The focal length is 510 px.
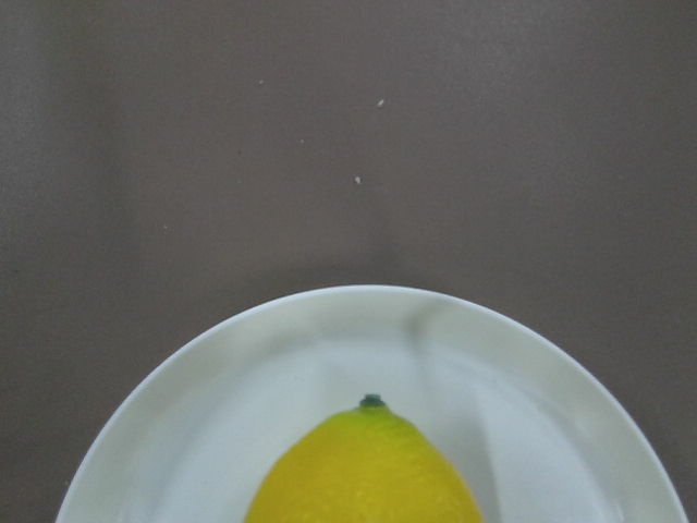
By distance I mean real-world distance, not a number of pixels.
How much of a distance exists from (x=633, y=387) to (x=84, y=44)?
9.45 inches

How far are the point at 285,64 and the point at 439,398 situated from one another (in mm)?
135

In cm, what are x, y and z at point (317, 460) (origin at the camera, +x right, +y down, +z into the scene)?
(-0.9, 5.9, 15.1)

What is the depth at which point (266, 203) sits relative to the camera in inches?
7.33

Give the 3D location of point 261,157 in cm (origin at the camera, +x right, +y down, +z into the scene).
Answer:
(-3.2, -4.0, 18.9)

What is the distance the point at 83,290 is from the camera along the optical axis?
0.598 ft

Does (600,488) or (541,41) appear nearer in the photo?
(600,488)

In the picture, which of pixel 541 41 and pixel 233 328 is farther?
pixel 541 41

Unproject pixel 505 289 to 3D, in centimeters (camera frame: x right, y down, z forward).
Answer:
(5.6, 0.9, 18.0)

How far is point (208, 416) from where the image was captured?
167 mm

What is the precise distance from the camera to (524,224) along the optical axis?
184 millimetres

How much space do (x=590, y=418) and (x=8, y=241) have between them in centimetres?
21.2

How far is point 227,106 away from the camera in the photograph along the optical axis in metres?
0.192

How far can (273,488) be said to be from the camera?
15.4 cm

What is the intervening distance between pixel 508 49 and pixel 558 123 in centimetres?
3.5

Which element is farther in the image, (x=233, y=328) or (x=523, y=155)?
(x=523, y=155)

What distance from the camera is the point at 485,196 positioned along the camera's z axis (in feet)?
0.609

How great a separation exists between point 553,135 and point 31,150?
196mm

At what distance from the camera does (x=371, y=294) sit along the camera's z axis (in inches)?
6.48

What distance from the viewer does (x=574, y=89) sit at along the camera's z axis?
19.2 centimetres
